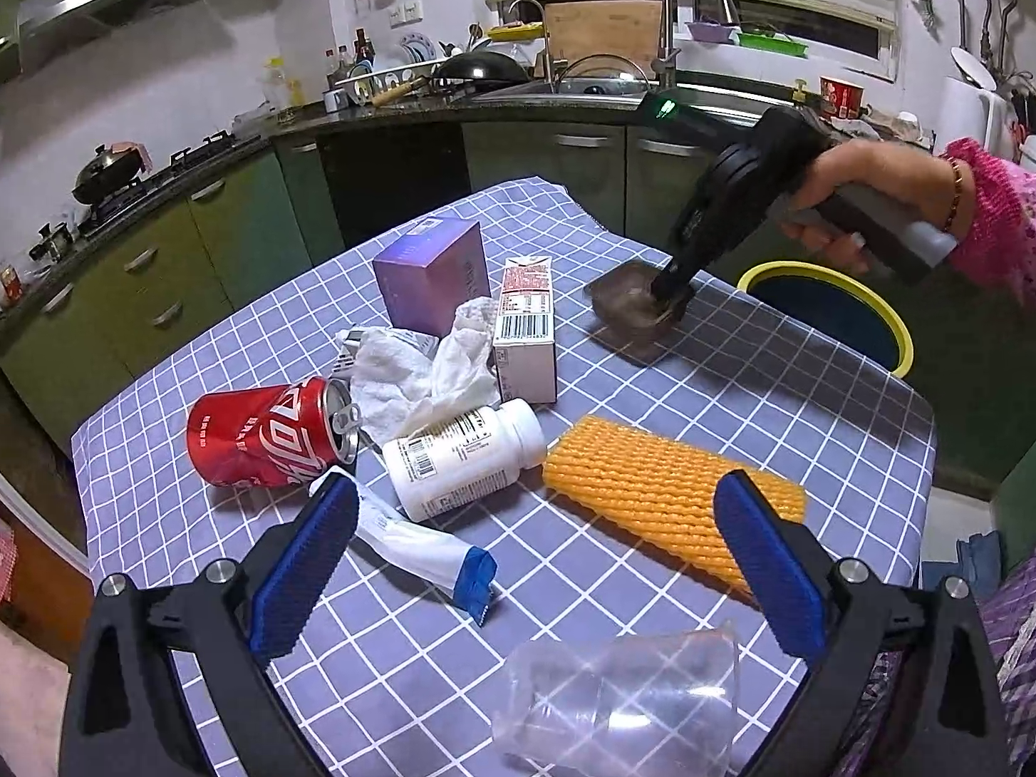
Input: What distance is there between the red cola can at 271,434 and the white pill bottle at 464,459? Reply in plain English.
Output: The real-world distance between the red cola can at 271,434 and the white pill bottle at 464,459 is approximately 0.116 m.
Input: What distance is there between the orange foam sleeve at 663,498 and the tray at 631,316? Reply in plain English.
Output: The real-world distance between the orange foam sleeve at 663,498 and the tray at 631,316 is approximately 0.154 m.
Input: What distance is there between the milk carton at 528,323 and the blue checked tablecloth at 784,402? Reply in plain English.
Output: The real-world distance between the milk carton at 528,323 and the blue checked tablecloth at 784,402 is approximately 0.191 m.
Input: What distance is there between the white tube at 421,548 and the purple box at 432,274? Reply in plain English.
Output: The real-world distance between the white tube at 421,548 and the purple box at 432,274 is approximately 0.192 m.
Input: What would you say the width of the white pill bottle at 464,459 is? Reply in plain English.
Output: The real-world width of the white pill bottle at 464,459 is close to 0.045 m.
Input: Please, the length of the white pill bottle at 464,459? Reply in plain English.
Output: The physical length of the white pill bottle at 464,459 comes to roughly 0.083 m.
